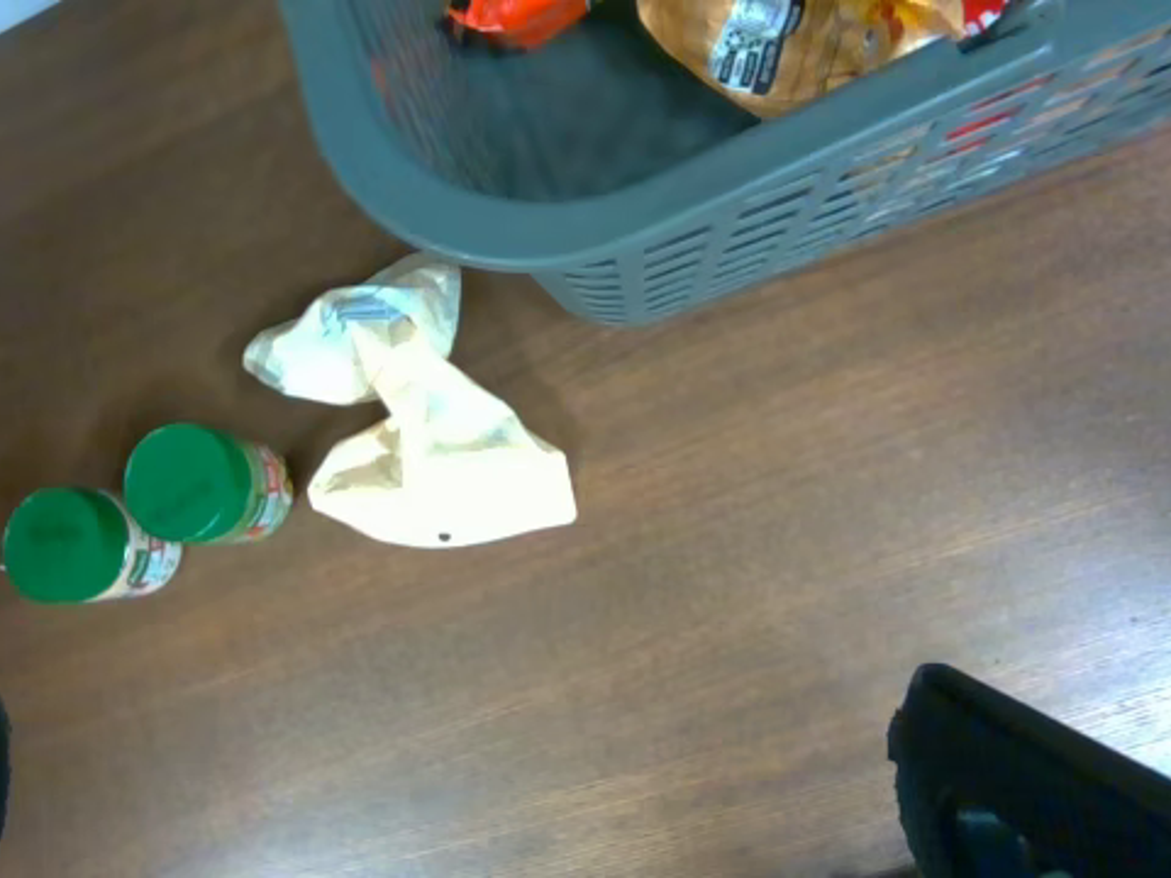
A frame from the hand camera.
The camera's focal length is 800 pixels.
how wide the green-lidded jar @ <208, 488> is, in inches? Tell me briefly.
Approximately 2.5 inches.

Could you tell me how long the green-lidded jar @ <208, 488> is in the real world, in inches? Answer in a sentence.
It measures roughly 3.6 inches.

